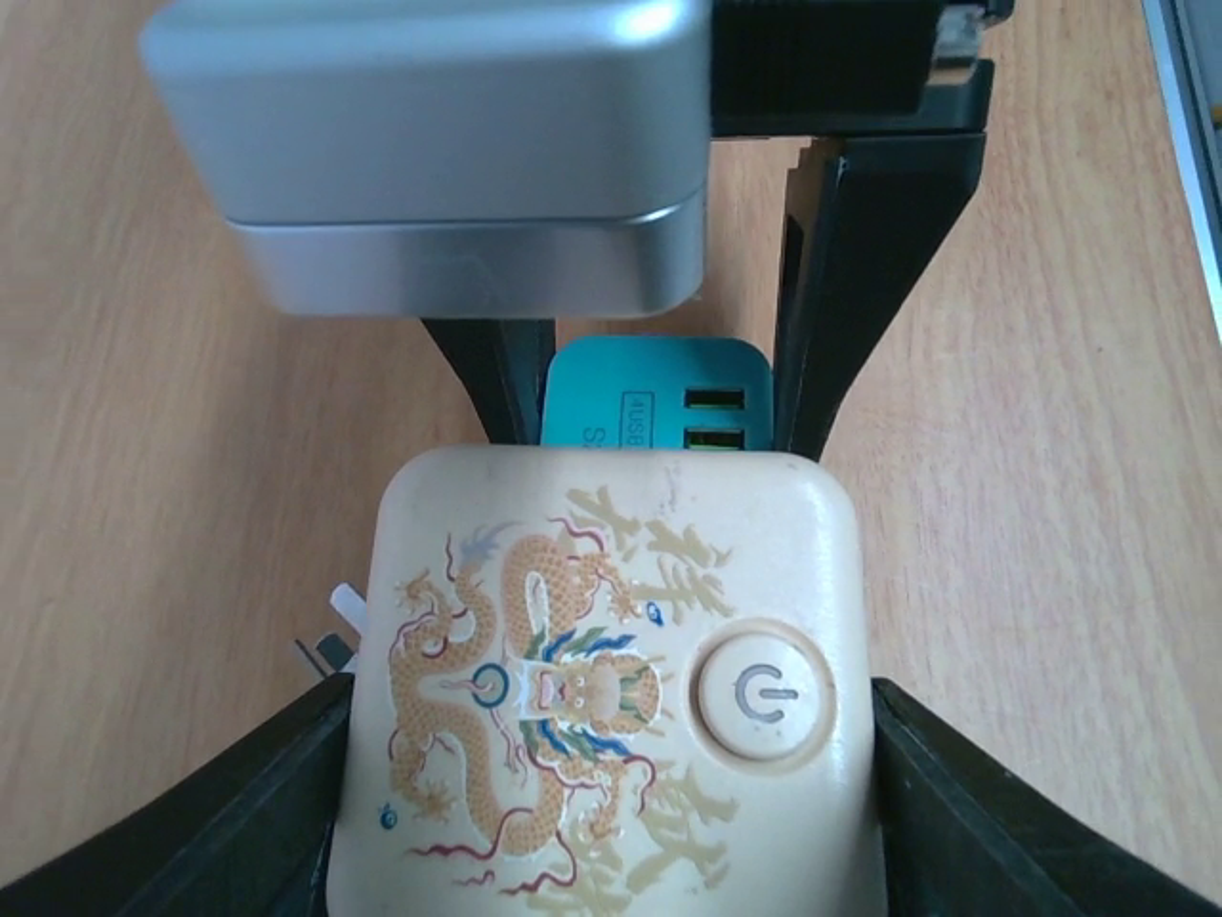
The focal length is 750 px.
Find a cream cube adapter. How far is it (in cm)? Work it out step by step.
Location: (613, 717)
Edge pixels: (358, 682), (869, 682)
Size in the image = 869 - 358 = 511 px
Actual size ≈ 5.5 cm
Distance = focal length × actual size / size in the image = 750 × 5.5 / 511 = 8.1 cm
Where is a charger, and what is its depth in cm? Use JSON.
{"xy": [634, 390], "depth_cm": 15.1}
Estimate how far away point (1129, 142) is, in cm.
22.1
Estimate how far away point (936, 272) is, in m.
0.211
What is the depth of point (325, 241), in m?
0.064
